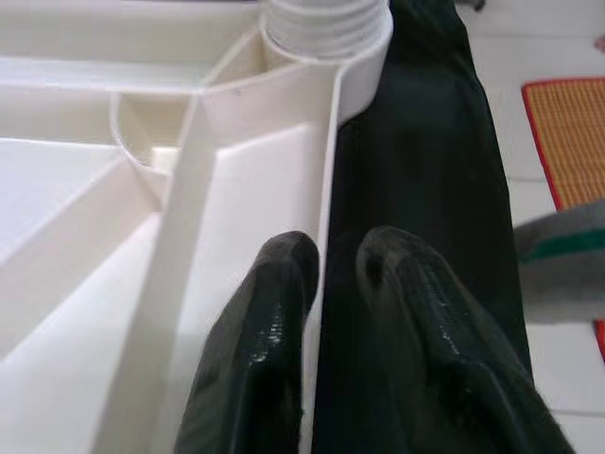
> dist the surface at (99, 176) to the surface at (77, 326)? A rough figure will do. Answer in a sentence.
From the surface at (99, 176) to the surface at (77, 326) it is 58 mm.
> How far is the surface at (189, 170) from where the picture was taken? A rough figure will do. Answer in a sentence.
From where the picture was taken, the surface at (189, 170) is about 165 mm away.
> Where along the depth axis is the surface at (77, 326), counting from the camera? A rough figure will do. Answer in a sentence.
Measured from the camera, the surface at (77, 326) is 146 mm away.
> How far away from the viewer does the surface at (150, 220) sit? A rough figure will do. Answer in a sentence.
Measured from the camera, the surface at (150, 220) is 171 mm away.
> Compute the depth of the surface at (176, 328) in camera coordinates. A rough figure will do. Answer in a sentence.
The surface at (176, 328) appears at a camera distance of 145 mm.
